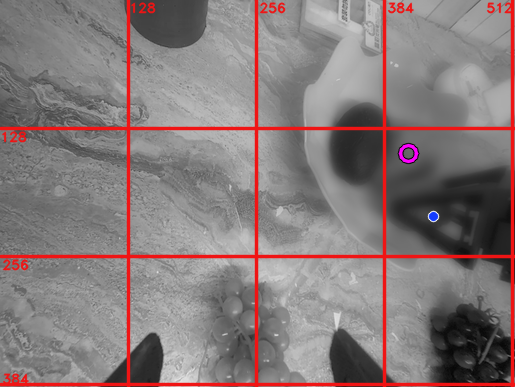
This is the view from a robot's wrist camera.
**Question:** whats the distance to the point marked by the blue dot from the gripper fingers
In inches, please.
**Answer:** 9.2 inches

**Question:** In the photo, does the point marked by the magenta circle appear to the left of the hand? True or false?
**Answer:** False

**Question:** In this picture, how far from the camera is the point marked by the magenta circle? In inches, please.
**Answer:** 10.3 inches

